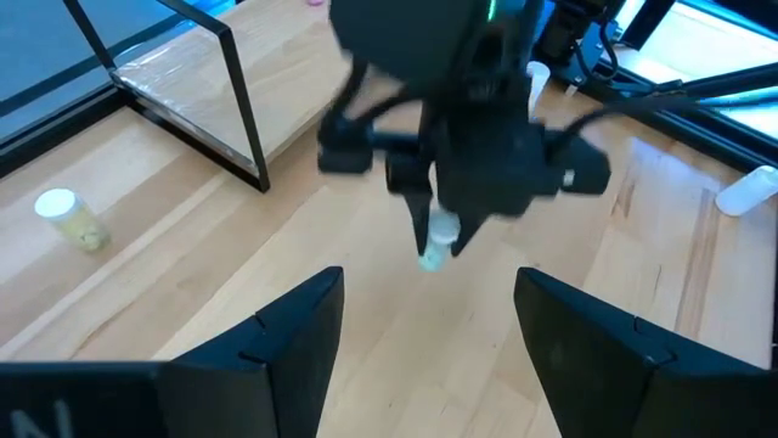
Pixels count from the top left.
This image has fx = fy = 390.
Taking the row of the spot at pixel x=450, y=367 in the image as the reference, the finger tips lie above it.
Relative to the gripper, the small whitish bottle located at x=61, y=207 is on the left.
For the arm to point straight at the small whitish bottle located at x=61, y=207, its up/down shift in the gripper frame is 36 mm down.
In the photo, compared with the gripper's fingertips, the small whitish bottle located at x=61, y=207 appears higher.
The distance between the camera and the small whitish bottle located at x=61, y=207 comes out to 299 mm.
